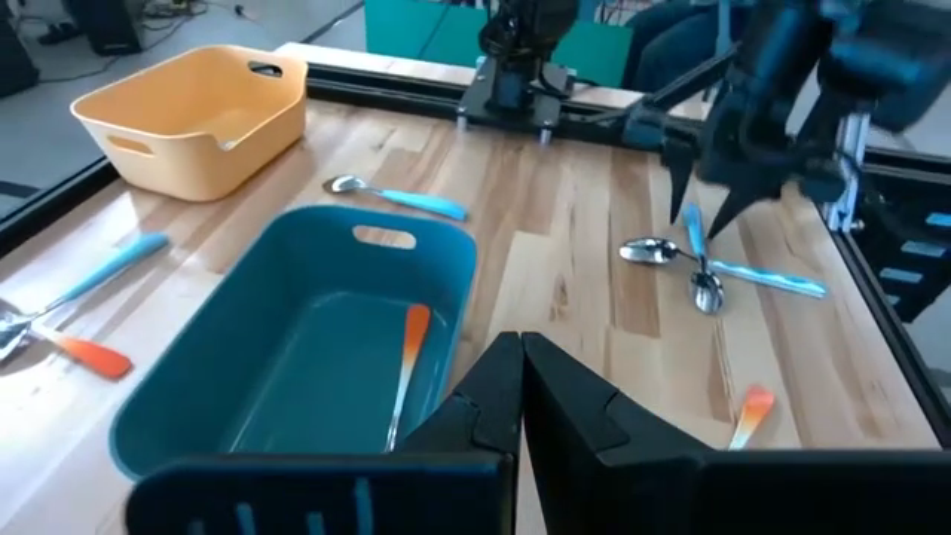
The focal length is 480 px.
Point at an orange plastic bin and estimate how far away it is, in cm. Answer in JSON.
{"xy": [173, 140], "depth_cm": 40.5}
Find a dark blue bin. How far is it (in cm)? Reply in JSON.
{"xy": [272, 379], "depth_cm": 32.5}
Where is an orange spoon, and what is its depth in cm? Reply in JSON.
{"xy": [104, 361], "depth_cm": 32.7}
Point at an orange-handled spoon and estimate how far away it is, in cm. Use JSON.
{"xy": [418, 317], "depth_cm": 36.5}
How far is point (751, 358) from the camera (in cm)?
36.6
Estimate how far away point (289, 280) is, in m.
0.350
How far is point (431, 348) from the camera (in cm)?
35.1
